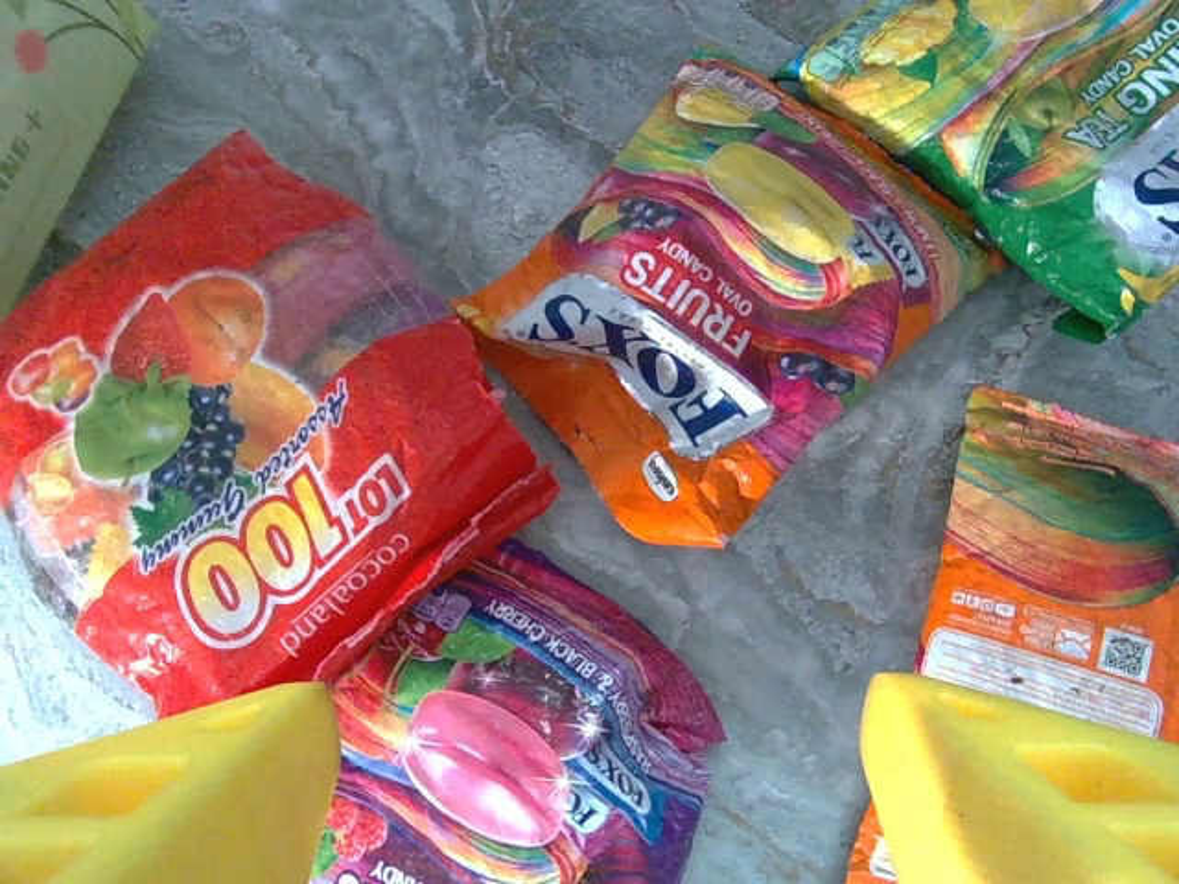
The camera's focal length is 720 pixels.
Q: width of the orange packet near x=737, y=277? Answer in a sentence.
A: It measures about 15 cm.
Q: If I'm looking through this camera, how far away is the red packet near x=240, y=461? Answer in a sentence.
A: It's 20 cm away.
